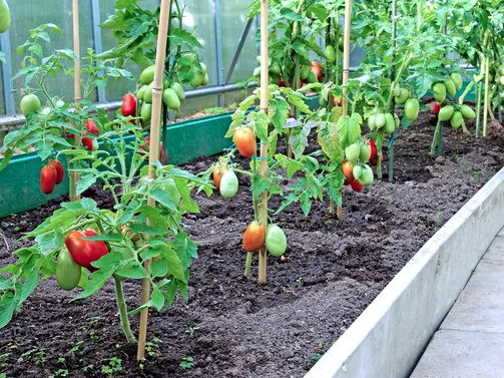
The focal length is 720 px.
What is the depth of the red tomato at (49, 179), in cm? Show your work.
Edge pixels: (47, 165), (47, 194)
True size ≈ 13.4 cm
Size in the image = 194 − 165 = 29 px
Depth = focal length × true size ÷ size in the image = 720 × 13.4 ÷ 29 = 332.7 cm
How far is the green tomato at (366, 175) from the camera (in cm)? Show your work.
Edge pixels: (365, 164), (365, 186)
True size ≈ 10.5 cm
Size in the image = 186 − 164 = 22 px
Depth = focal length × true size ÷ size in the image = 720 × 10.5 ÷ 22 = 343.6 cm
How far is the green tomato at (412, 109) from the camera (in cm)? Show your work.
Edge pixels: (411, 98), (411, 121)
True size ≈ 13.7 cm
Size in the image = 121 − 98 = 23 px
Depth = focal length × true size ÷ size in the image = 720 × 13.7 ÷ 23 = 428.9 cm
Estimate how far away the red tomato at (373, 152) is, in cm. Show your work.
Edge pixels: (372, 139), (373, 162)
True size ≈ 14.2 cm
Size in the image = √((373 − 372)² + (162 − 139)²) = 23 px
Depth = focal length × true size ÷ size in the image = 720 × 14.2 ÷ 23 = 444.5 cm
